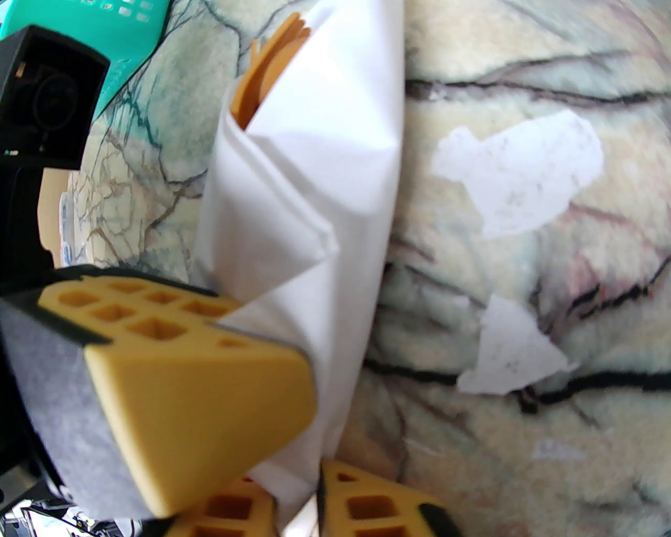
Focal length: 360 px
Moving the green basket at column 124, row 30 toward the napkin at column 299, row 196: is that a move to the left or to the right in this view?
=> Right.
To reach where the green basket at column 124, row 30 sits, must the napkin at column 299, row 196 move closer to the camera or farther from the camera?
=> Farther.
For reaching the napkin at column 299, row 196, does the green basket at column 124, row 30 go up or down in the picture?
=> Down.
